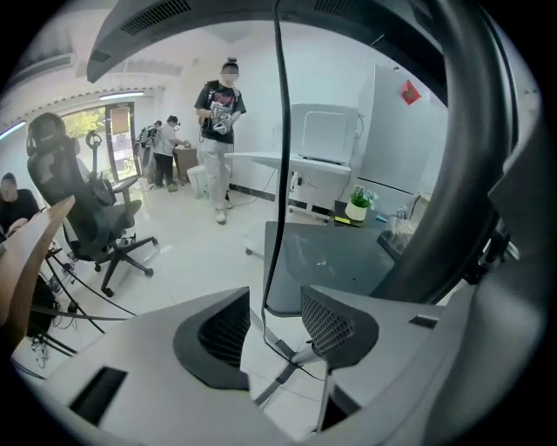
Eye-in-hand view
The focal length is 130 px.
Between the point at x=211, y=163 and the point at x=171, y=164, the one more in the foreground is the point at x=211, y=163.
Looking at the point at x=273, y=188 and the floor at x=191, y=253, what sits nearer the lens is the floor at x=191, y=253.
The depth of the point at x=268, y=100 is 58.2 inches.
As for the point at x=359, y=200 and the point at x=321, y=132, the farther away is the point at x=359, y=200.
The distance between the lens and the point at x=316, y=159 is 22.5 inches.
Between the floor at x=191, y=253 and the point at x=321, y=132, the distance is 48.5 inches.
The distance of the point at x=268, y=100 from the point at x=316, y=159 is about 67.2 inches.
